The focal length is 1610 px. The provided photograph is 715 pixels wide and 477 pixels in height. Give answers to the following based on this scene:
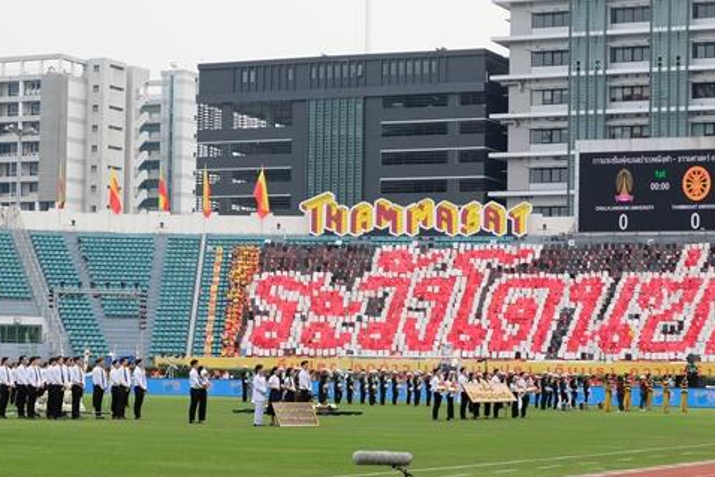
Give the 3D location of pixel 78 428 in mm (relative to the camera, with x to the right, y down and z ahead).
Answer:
(-7441, 5067, 42891)

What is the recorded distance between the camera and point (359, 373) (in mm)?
78868

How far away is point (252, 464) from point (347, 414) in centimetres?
2747

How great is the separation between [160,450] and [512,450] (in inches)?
306

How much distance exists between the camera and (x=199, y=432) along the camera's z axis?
4182 centimetres

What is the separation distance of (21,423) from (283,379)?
8.13 m

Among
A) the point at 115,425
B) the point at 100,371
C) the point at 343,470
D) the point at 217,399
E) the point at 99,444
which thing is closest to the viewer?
the point at 343,470

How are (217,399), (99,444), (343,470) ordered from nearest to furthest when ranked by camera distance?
1. (343,470)
2. (99,444)
3. (217,399)

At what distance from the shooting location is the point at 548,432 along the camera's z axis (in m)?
45.3

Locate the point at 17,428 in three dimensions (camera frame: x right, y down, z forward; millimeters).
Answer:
(-8932, 4986, 42210)

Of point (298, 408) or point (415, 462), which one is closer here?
point (415, 462)

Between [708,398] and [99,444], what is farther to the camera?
[708,398]

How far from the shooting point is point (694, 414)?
63556 millimetres

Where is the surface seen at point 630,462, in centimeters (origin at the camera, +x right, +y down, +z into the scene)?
(543, 446, 3192)

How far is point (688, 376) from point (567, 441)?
41.0 meters

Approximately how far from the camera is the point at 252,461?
30215 mm

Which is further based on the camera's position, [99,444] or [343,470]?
[99,444]

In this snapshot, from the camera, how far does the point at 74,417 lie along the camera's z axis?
49.4 m

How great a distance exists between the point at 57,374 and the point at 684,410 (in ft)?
97.0

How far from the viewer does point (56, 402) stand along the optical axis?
162ft

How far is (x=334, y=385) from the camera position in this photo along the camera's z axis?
75303 mm

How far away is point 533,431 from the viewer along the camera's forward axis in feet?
151

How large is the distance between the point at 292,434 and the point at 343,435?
4.67 ft
